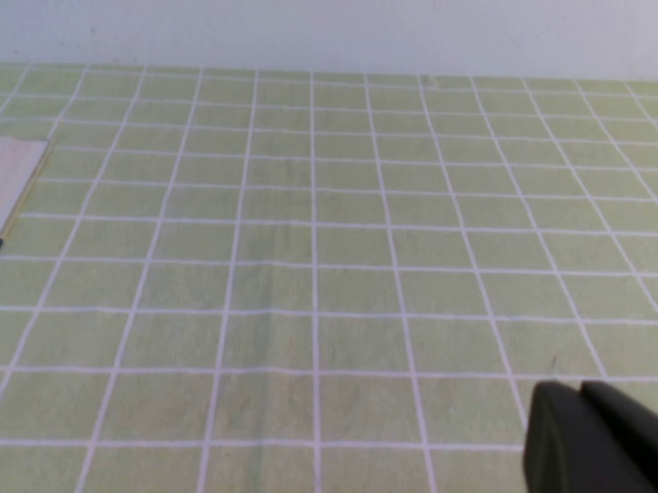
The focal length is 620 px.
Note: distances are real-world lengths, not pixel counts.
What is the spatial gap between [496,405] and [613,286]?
0.119 m

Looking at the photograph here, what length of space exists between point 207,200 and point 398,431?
0.577 feet

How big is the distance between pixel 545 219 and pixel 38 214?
0.297m

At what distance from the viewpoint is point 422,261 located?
0.346 m

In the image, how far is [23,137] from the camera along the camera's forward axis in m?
0.392

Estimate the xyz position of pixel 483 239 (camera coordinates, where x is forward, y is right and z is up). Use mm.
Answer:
(365, 96, 9)

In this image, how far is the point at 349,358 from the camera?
0.956ft

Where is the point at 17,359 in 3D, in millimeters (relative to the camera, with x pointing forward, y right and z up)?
(271, -131, -46)

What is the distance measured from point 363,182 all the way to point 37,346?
211mm

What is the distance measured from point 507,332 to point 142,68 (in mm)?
328

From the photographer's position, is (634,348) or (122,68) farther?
(122,68)

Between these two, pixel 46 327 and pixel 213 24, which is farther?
pixel 213 24

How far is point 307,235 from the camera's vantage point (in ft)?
1.151

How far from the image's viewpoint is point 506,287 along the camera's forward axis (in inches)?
13.35

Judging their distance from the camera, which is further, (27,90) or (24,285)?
(27,90)

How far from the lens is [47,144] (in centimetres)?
38.8

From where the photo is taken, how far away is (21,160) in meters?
0.374

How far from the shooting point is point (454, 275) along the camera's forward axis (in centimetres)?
34.0

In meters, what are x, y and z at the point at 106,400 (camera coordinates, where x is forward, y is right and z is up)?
(0.262, -0.090, -0.061)

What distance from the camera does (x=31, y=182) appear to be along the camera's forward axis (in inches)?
14.17

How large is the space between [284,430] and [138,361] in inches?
2.88
